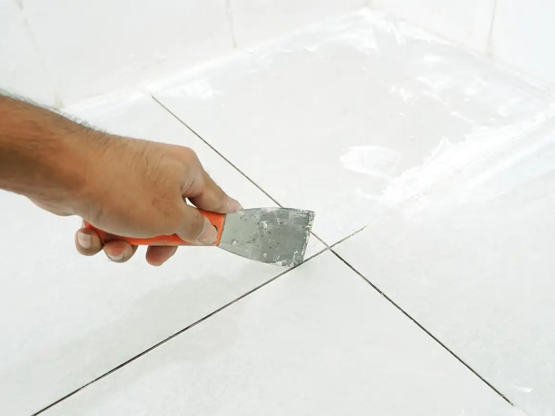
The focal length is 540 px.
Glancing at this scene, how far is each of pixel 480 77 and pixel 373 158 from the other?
0.36 metres

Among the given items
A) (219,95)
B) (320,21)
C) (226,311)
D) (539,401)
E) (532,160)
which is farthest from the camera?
(320,21)

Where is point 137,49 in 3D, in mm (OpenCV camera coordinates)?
(-301, -340, 1143)

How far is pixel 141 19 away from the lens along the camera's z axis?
111 cm

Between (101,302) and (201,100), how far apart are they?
0.54 meters

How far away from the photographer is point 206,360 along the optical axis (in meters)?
0.65

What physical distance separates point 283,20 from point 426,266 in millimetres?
798

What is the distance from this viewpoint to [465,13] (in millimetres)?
1178

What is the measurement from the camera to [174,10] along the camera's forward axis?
1.14 meters

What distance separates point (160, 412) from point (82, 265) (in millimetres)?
282

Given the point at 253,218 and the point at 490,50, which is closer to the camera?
the point at 253,218

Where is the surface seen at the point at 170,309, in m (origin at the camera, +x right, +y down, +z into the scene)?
(-0.14, 0.14, 0.72)

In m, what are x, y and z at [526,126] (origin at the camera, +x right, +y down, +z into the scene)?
(0.45, -0.15, 0.98)

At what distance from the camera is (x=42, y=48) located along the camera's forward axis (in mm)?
1034

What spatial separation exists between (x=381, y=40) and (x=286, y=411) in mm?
948

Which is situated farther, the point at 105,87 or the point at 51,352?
the point at 105,87

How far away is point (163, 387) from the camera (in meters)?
0.63

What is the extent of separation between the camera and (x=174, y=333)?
0.69 m

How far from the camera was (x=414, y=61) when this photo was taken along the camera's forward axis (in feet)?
3.90

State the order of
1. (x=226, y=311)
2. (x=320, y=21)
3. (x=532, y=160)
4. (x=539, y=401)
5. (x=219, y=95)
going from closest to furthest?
(x=539, y=401)
(x=226, y=311)
(x=532, y=160)
(x=219, y=95)
(x=320, y=21)

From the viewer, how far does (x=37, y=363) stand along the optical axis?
2.17ft

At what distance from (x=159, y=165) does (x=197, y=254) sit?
0.27 m

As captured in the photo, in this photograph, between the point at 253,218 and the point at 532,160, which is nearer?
the point at 253,218
